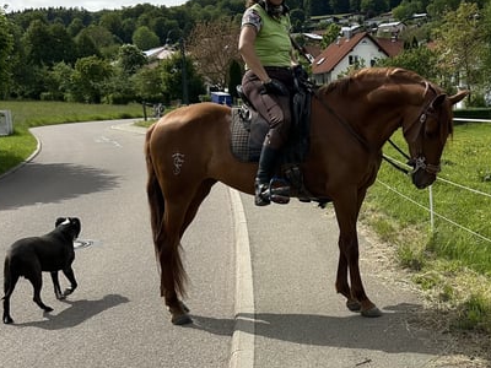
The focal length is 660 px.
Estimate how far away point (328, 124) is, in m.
4.378
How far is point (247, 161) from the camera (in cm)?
444.0
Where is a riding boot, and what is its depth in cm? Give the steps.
Pixel: (265, 176)
Endpoints: (260, 205), (269, 146)
Size in pixels = √((269 − 260)² + (205 − 146)²) = 60 px
Real size ≈ 38.6 cm
Distance from the camera = focal length × real size ÷ size in pixels = 660 × 38.6 ÷ 60 = 424.6 cm
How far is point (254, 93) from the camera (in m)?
4.352
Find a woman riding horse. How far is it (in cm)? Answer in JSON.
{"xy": [269, 68], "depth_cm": 445.6}
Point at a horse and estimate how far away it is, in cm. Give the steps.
Pixel: (322, 168)
Endpoints: (150, 210), (467, 95)
Size in pixels = √((467 − 150)² + (210 − 95)²) = 337 px
Real size ≈ 223.8 cm
Distance from the camera = focal length × real size ÷ size in pixels = 660 × 223.8 ÷ 337 = 438.3 cm
